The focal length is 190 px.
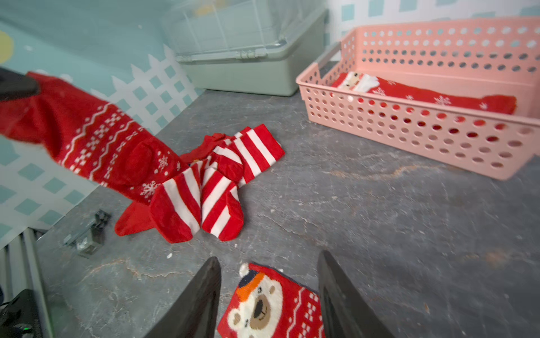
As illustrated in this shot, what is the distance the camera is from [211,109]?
21.66 inches

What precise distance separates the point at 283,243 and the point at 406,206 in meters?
0.157

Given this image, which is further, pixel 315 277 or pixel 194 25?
pixel 194 25

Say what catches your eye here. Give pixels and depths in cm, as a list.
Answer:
- bear sock (271, 304): 19.9 cm

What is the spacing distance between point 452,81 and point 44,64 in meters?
0.828

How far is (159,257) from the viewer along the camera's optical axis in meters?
0.289

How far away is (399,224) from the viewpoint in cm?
22.0

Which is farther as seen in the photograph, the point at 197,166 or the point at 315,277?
the point at 197,166

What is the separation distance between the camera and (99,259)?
320 mm

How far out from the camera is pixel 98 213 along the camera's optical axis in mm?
370

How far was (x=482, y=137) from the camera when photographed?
0.646ft

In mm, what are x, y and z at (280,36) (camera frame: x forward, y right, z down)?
(372, 29, -233)

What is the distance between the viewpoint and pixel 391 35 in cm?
37.0

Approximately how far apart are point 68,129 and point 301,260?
26.9 cm

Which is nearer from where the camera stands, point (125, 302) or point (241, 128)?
point (125, 302)

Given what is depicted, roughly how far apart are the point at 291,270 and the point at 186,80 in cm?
69.0

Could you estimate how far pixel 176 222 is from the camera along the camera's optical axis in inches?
9.85

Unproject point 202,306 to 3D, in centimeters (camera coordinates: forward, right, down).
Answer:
(7.8, -2.6, 5.5)
